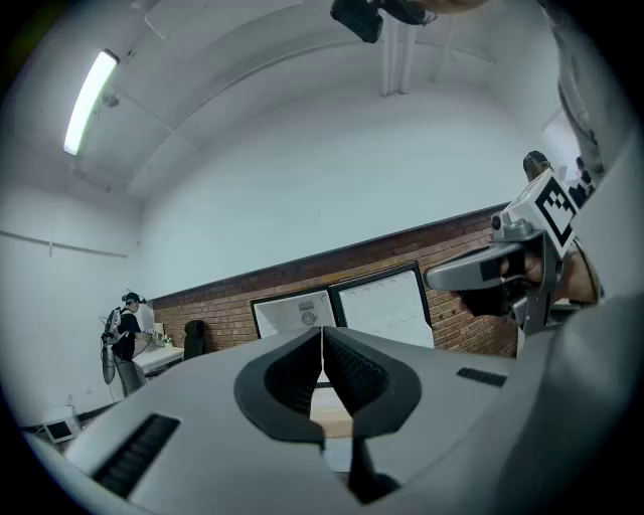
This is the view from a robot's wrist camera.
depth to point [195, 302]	128 centimetres
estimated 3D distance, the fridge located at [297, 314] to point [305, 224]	56 centimetres
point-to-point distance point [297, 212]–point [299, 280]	48 centimetres
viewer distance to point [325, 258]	107 centimetres
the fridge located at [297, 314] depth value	84 centimetres
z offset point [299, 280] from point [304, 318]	26 centimetres
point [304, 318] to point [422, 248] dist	90 centimetres
